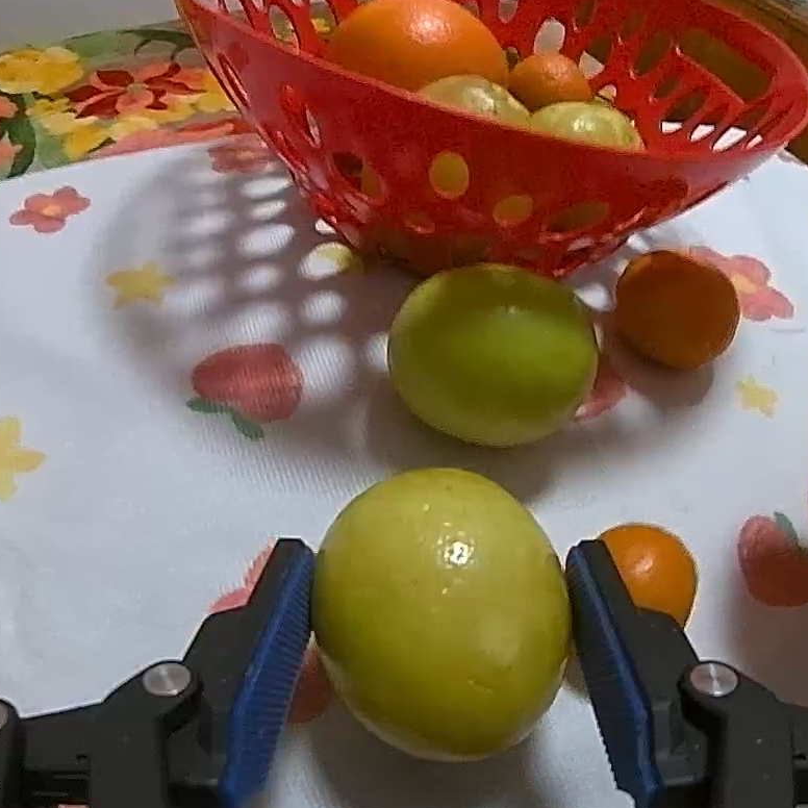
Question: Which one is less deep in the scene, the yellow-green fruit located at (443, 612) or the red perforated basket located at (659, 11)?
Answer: the yellow-green fruit

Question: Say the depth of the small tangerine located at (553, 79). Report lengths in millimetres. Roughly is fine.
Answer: 263 millimeters

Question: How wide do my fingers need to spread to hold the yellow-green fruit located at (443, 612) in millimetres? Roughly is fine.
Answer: 46 millimeters

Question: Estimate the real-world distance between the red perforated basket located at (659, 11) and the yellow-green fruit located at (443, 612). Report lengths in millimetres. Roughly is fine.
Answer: 301 millimeters

